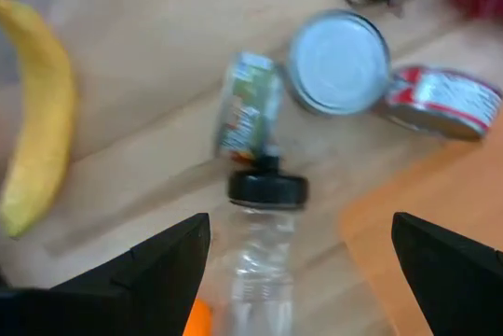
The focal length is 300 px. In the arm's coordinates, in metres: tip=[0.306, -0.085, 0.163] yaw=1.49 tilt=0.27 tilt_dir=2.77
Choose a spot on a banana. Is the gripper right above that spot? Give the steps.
Banana: at (39, 111)
Going straight down, the gripper lands at: (277, 183)
Offset right in the image ≈ -0.192 m
Offset up in the image ≈ 0.057 m
Image right, in the arm's axes = (cos(yaw), sin(yaw)) = (cos(1.49), sin(1.49)) = (0.081, 0.997)
Image up, in the arm's axes = (-sin(yaw), cos(yaw)) = (-0.997, 0.081)
Move = offset right × image right + offset up × image up = -0.192 × (0.081, 0.997) + 0.057 × (-0.997, 0.081) = (-0.072, -0.187) m
New position = tip + move = (0.306, -0.085) + (-0.072, -0.187) = (0.234, -0.272) m
Distance to move = √((-0.072)² + (-0.187)²) = 0.200 m
Lined up (within 0.02 m)? 0.200 ≥ 0.02, so no
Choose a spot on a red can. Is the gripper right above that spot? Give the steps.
Red can: at (444, 96)
Going straight down, the gripper lands at: (277, 183)
Offset right in the image ≈ 0.121 m
Offset up in the image ≈ 0.063 m
Image right, in the arm's axes = (cos(yaw), sin(yaw)) = (cos(1.49), sin(1.49)) = (0.081, 0.997)
Image up, in the arm's axes = (-sin(yaw), cos(yaw)) = (-0.997, 0.081)
Move = offset right × image right + offset up × image up = 0.121 × (0.081, 0.997) + 0.063 × (-0.997, 0.081) = (-0.053, 0.126) m
New position = tip + move = (0.306, -0.085) + (-0.053, 0.126) = (0.253, 0.041) m
Distance to move = √((-0.053)² + 0.126²) = 0.137 m
Lined up (within 0.02 m)? 0.137 ≥ 0.02, so no
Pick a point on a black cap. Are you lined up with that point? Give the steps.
Black cap: at (268, 190)
Going straight down, the gripper lands at: (277, 183)
Offset right in the image ≈ -0.007 m
Offset up in the image ≈ -0.006 m
Image right, in the arm's axes = (cos(yaw), sin(yaw)) = (cos(1.49), sin(1.49)) = (0.081, 0.997)
Image up, in the arm's axes = (-sin(yaw), cos(yaw)) = (-0.997, 0.081)
Move = offset right × image right + offset up × image up = -0.007 × (0.081, 0.997) + (-0.006) × (-0.997, 0.081) = (0.005, -0.007) m
New position = tip + move = (0.306, -0.085) + (0.005, -0.007) = (0.311, -0.092) m
Distance to move = √(0.005² + (-0.007)²) = 0.009 m
Lined up (within 0.02 m)? 0.009 < 0.02, so yes
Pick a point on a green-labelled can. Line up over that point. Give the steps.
Green-labelled can: at (251, 103)
Going straight down, the gripper lands at: (277, 183)
Offset right in the image ≈ -0.019 m
Offset up in the image ≈ 0.056 m
Image right, in the arm's axes = (cos(yaw), sin(yaw)) = (cos(1.49), sin(1.49)) = (0.081, 0.997)
Image up, in the arm's axes = (-sin(yaw), cos(yaw)) = (-0.997, 0.081)
Move = offset right × image right + offset up × image up = -0.019 × (0.081, 0.997) + 0.056 × (-0.997, 0.081) = (-0.057, -0.014) m
New position = tip + move = (0.306, -0.085) + (-0.057, -0.014) = (0.249, -0.099) m
Distance to move = √((-0.057)² + (-0.014)²) = 0.059 m
Lined up already (within 0.02 m)? 0.059 ≥ 0.02, so no
